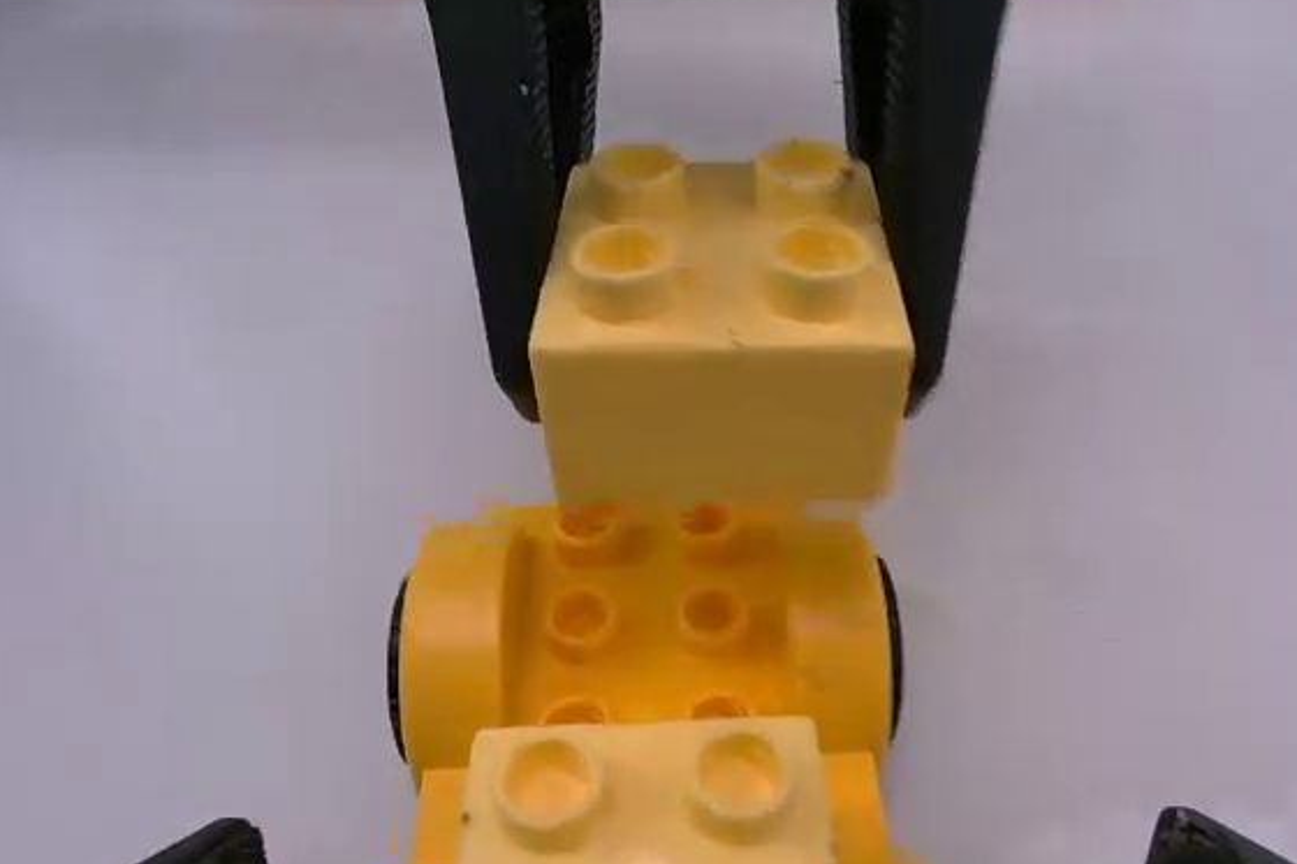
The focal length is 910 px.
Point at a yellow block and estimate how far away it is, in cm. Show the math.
Location: (707, 612)
Edge pixels: (402, 641), (886, 626)
Size in the image = sqrt((886 - 402)**2 + (641 - 626)**2) = 484 px
True size ~ 5.4 cm
Distance = focal length * true size / size in the image = 910 * 5.4 / 484 = 10.2 cm
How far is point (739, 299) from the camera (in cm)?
7.8
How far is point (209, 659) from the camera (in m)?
0.137
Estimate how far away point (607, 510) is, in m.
0.121
